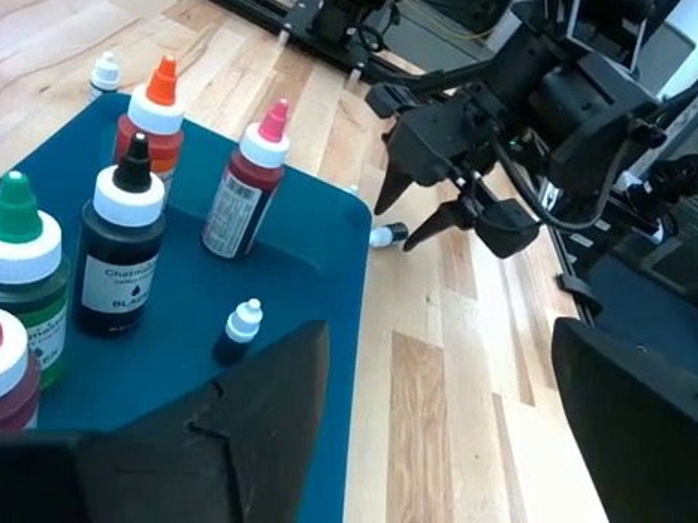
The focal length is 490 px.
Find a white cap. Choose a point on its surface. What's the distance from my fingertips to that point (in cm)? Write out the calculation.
Where the fingertips would meet: at (445, 343), depth ≈ 11.0 cm
White cap: at (242, 323), depth ≈ 26.4 cm
Forward = object depth − fingertip depth = 26.4 − 11.0 = 15.4 cm
Right of the fingertips ≈ -9.6 cm
Down from the fingertips ≈ 1.7 cm
Straight-line distance = √(forward² + right² + down²) = √(15.4² + (-9.6)² + 1.7²) = 18.2 cm
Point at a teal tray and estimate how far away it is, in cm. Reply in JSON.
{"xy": [126, 374], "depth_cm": 25.5}
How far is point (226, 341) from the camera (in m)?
0.274
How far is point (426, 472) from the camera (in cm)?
30.5
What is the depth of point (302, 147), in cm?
49.4
